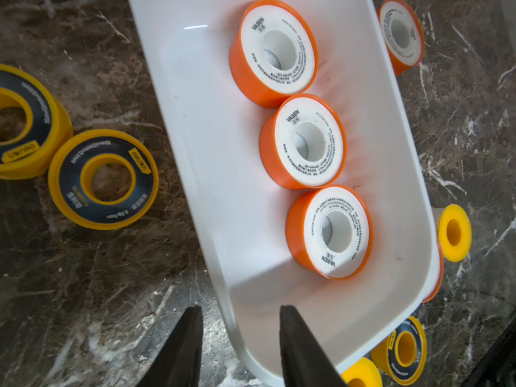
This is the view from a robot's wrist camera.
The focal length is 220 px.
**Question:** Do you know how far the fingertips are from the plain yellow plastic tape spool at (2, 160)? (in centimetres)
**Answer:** 14.1 cm.

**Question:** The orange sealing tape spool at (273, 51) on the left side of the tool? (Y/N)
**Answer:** N.

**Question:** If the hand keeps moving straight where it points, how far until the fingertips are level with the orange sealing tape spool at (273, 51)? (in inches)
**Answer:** 5.7 in.

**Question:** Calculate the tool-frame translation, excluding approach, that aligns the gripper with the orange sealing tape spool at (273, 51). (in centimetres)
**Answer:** 2.8 cm right, 10.4 cm up.

